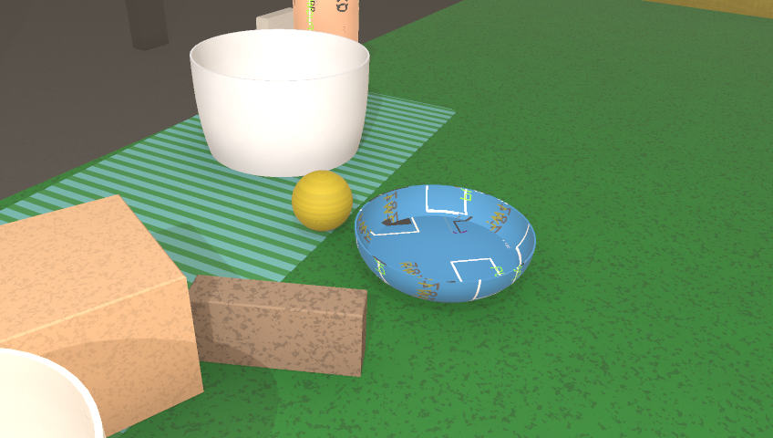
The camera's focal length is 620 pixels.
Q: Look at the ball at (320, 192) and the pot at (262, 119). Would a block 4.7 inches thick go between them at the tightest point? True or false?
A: false
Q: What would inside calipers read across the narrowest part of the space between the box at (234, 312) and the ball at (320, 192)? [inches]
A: 3.9 inches
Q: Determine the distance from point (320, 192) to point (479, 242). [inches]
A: 4.5 inches
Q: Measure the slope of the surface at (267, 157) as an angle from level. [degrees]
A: 80 degrees
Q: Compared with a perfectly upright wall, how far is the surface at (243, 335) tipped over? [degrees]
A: 0 degrees
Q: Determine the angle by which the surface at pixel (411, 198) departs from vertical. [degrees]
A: 16 degrees
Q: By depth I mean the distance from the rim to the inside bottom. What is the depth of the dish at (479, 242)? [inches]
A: 0.8 inches
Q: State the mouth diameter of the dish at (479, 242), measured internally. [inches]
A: 4.5 inches
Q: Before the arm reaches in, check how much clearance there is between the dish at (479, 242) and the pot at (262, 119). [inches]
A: 3.5 inches
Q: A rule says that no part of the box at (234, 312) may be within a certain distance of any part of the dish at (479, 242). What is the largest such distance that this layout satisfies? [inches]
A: 1.6 inches
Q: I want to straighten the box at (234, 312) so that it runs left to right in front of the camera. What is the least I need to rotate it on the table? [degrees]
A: 5 degrees
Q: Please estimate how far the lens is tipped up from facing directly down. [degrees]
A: 59 degrees
